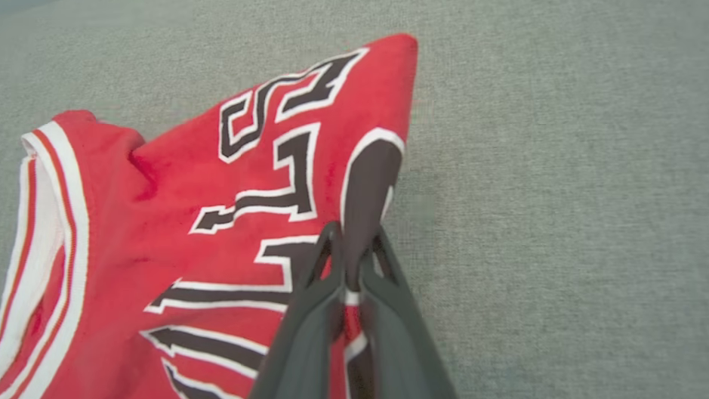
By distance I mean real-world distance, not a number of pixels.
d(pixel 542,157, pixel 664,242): 2.3 inches
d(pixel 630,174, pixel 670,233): 1.1 inches
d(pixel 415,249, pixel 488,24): 5.5 inches
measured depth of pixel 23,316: 7.3 inches
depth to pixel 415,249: 6.7 inches
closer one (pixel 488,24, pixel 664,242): Pixel 664,242
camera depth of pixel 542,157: 7.0 inches
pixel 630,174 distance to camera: 6.7 inches
